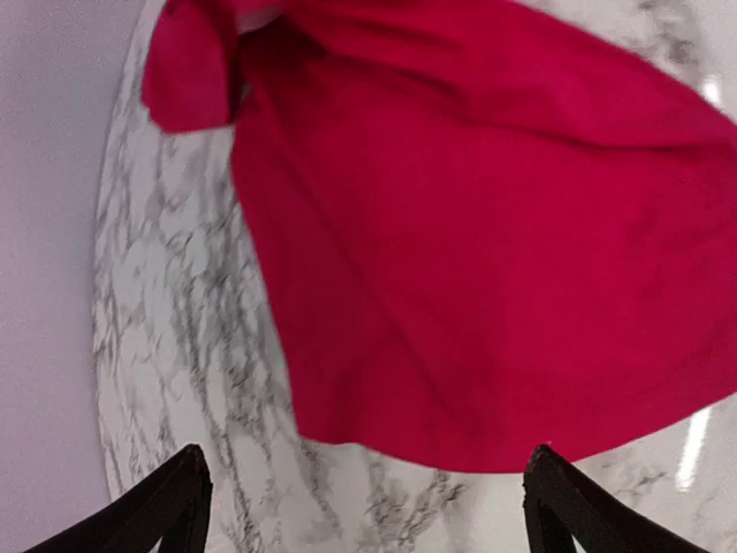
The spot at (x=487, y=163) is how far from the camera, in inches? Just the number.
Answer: 8.1
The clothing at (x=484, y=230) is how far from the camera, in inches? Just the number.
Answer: 8.1
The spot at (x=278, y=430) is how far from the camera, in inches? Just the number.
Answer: 11.0
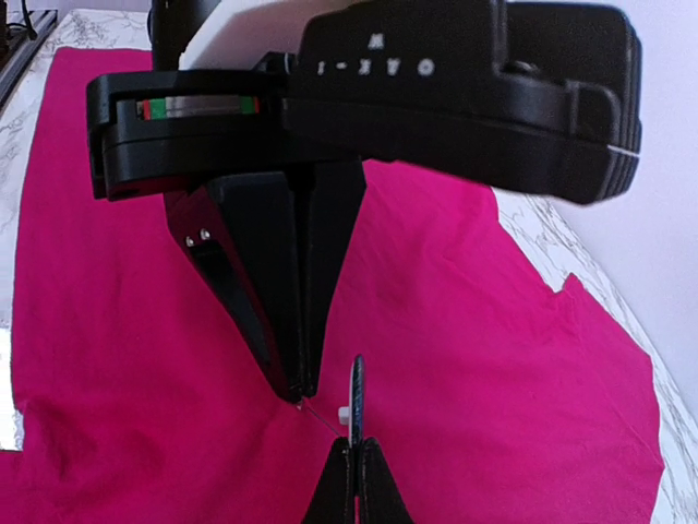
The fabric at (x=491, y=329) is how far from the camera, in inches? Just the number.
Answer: 10.5
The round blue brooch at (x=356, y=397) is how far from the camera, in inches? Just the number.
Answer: 3.9
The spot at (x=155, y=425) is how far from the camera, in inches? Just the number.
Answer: 5.2
